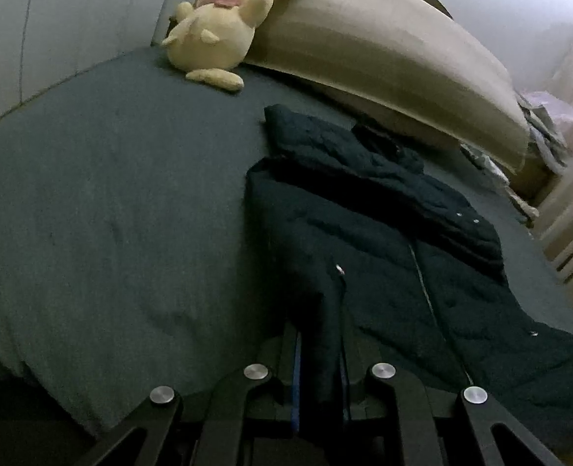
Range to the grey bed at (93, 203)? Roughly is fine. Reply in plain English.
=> Roughly 253mm from the viewpoint.
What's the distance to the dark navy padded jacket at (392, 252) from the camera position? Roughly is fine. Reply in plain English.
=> The camera is 353mm from the dark navy padded jacket at (392, 252).
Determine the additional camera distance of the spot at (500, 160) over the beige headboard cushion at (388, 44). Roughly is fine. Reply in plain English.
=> It's 134mm farther away.
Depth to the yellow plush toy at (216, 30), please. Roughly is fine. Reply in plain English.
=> Roughly 491mm from the viewpoint.
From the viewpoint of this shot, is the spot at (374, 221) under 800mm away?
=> yep
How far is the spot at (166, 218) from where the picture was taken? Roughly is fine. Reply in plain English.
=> About 278mm.
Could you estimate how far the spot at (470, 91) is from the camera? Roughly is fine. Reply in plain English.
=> 693mm.
